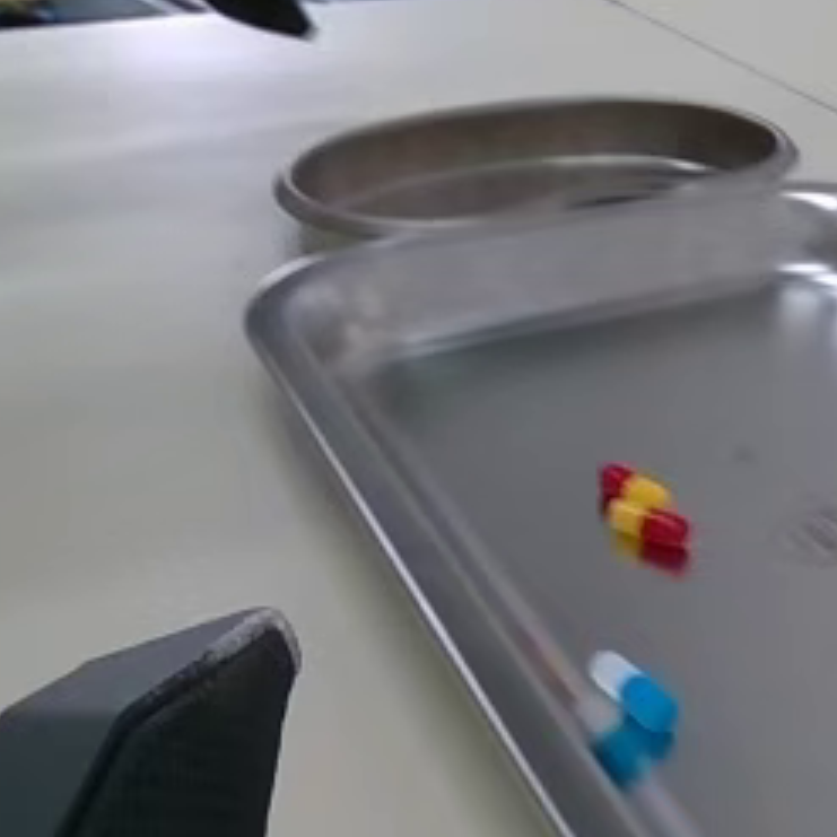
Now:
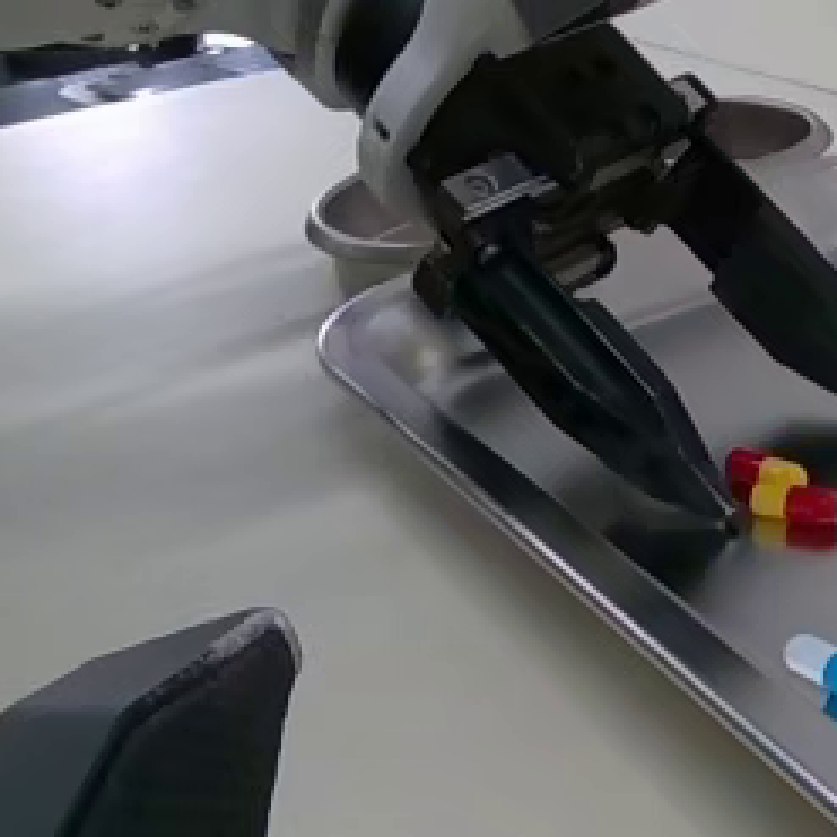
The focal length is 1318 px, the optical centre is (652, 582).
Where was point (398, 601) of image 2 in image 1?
[265, 565]
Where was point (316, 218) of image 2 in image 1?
[287, 177]
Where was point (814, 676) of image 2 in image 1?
[613, 692]
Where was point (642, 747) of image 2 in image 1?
[441, 736]
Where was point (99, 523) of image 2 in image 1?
[18, 448]
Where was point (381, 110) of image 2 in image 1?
moved
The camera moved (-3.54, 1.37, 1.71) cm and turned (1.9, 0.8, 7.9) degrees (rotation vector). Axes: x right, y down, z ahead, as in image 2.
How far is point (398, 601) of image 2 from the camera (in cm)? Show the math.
Match in image 1: (265, 565)
Lens distortion: small
Without the rotation = (265, 565) rotated by (-1.9, -0.8, -7.9) degrees = (249, 663)
Disparity in x = 249 − 398 = -149 px
Pixels from centre = 249 − 652 = -403 px
Depth = (focal length × move right − pixels from centre × move ahead) / disparity = (1318 × (-3.54) − (-403) × 1.71) / (-149) = (-4665.72 − (-689.13)) / (-149) = -3976.59 / (-149) = 26.7 cm
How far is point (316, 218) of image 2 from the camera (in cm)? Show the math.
Match in image 1: (287, 177)
Lens distortion: small
Without the rotation = (287, 177) rotated by (-1.9, -0.8, -7.9) degrees = (221, 277)
Disparity in x = 221 − 316 = -95 px
Pixels from centre = 221 − 652 = -431 px
Depth = (focal length × move right − pixels from centre × move ahead) / disparity = (1318 × (-3.54) − (-431) × 1.71) / (-95) = (-4665.72 − (-737.01)) / (-95) = -3928.71 / (-95) = 41.4 cm
